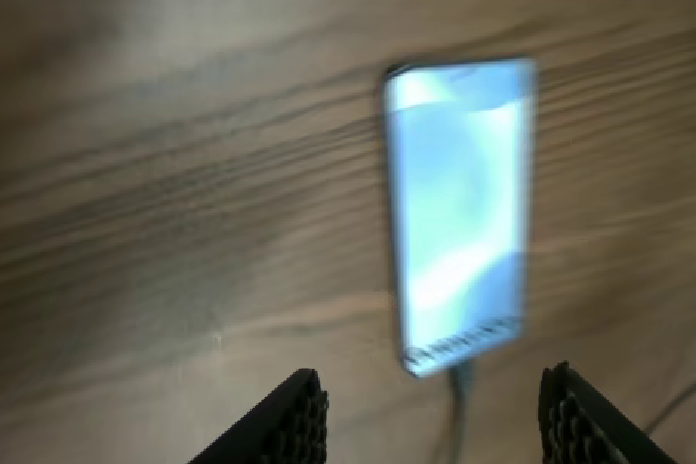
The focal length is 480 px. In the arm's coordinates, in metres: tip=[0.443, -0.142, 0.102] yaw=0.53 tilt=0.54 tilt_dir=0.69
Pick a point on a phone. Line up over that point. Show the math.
Phone: at (458, 104)
Where the gripper would land: (267, 214)
Error right in the image ≈ 0.083 m
Error up in the image ≈ 0.038 m
Image right, in the arm's axes = (cos(yaw), sin(yaw)) = (cos(0.53), sin(0.53)) = (0.863, 0.506)
Image up, in the arm's axes = (-sin(yaw), cos(yaw)) = (-0.506, 0.863)
Move = error right · image right + error up · image up = 0.083 · (0.863, 0.506) + 0.038 · (-0.506, 0.863) = (0.052, 0.075) m
New position = tip + move = (0.443, -0.142) + (0.052, 0.075) = (0.495, -0.067) m
Distance to move = √(0.052² + 0.075²) = 0.091 m
Already lined up (within 0.02 m)? 0.091 ≥ 0.02, so no
